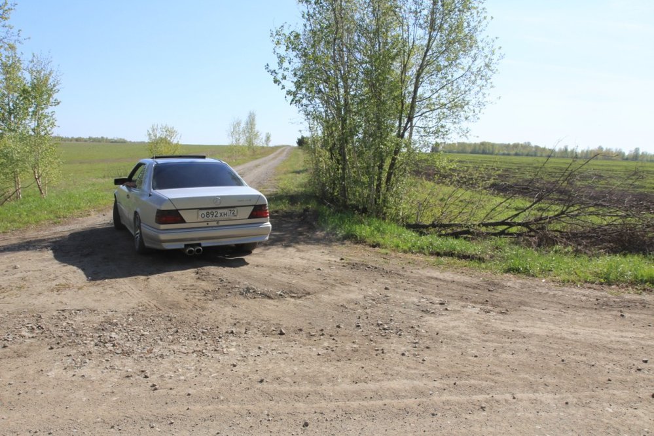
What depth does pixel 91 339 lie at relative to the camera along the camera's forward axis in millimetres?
4410

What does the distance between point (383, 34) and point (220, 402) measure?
11.2 m

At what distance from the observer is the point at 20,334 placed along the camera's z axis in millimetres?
4480

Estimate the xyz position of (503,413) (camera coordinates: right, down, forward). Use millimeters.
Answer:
(1283, 1423, 3281)

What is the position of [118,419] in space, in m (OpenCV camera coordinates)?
(-1.45, 1.40, 3.13)

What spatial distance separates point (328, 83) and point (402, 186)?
3515mm

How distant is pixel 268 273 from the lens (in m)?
6.74

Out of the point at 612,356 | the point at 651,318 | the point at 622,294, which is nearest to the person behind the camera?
the point at 612,356

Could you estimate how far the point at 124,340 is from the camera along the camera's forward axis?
4.42 m

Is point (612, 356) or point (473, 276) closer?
point (612, 356)

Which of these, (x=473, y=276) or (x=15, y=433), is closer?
(x=15, y=433)

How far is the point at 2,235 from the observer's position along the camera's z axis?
9.95 m

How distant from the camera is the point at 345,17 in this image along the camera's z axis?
12531mm

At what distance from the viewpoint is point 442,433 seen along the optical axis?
303 centimetres

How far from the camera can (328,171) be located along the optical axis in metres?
14.8

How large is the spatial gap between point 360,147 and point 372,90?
1.55 meters

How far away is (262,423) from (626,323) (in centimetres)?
445

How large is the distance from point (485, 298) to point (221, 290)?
3537mm

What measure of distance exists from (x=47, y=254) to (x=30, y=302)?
9.30 ft

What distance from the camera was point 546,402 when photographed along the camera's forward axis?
3.44m

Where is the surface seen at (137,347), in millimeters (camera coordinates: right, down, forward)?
(-1801, 1233, 4273)

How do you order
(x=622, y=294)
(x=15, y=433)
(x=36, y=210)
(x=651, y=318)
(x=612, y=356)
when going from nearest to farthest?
(x=15, y=433), (x=612, y=356), (x=651, y=318), (x=622, y=294), (x=36, y=210)

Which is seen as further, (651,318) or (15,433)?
(651,318)
